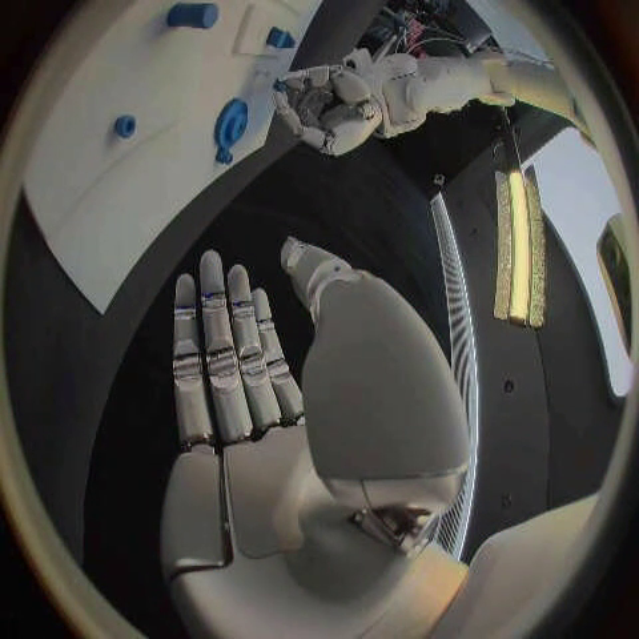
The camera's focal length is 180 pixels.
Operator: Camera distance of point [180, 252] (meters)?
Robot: Roughly 0.241 m
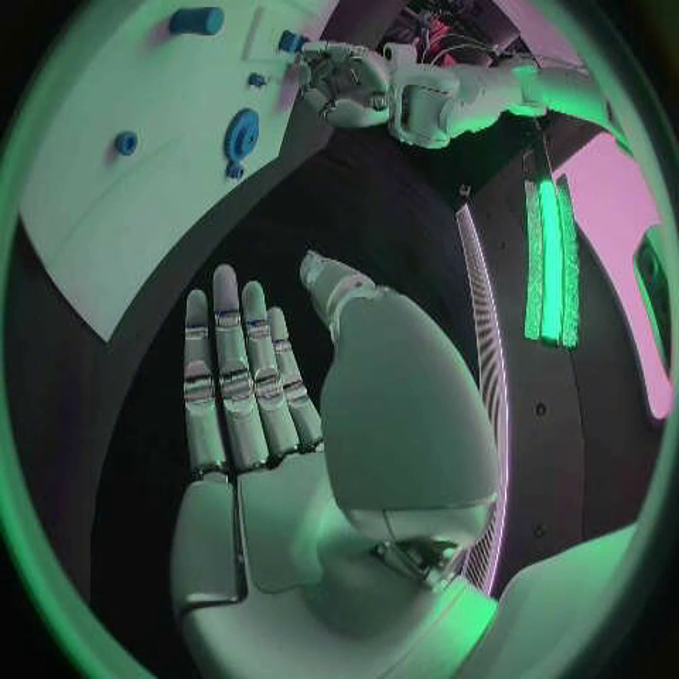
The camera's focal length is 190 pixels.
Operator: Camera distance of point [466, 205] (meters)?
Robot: Roughly 2.136 m
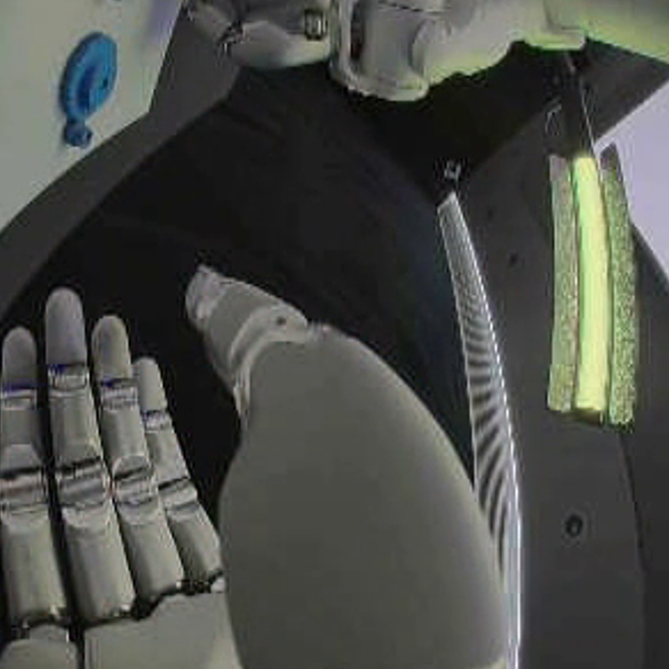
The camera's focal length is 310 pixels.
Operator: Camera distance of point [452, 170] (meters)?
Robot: Roughly 2.734 m
